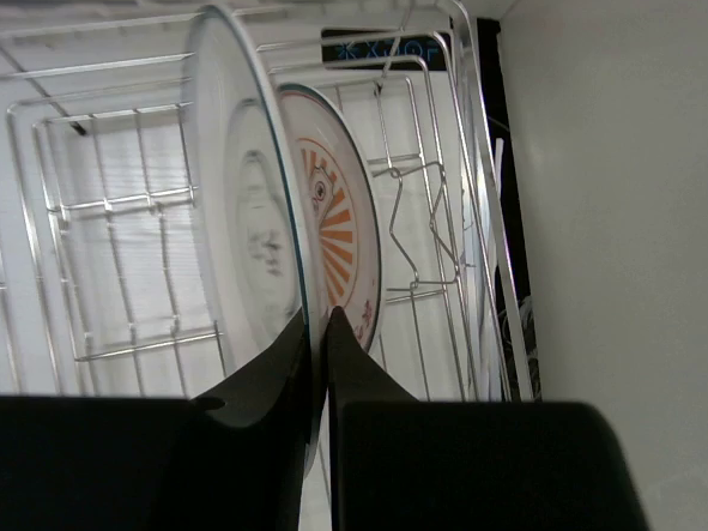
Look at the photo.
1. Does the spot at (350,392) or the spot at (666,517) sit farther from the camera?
Probably the spot at (666,517).
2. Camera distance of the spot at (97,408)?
Roughly 3.3 centimeters from the viewpoint.
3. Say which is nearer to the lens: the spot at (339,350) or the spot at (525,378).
Going with the spot at (339,350).
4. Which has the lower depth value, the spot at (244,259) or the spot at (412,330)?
Going with the spot at (244,259).
